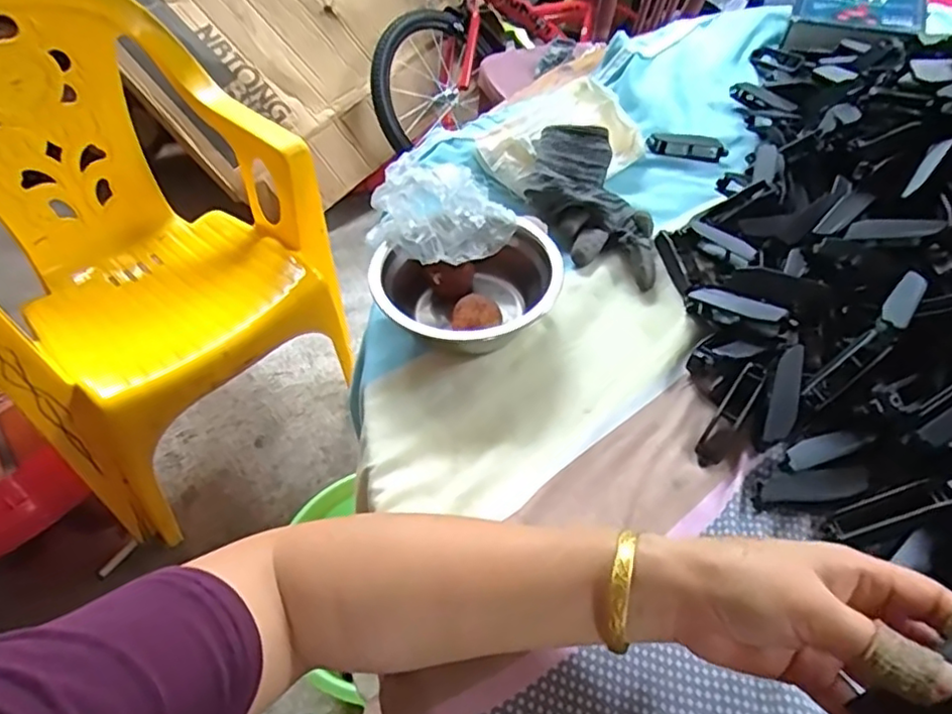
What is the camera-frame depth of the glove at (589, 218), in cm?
54.0
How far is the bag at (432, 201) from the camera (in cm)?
48.0
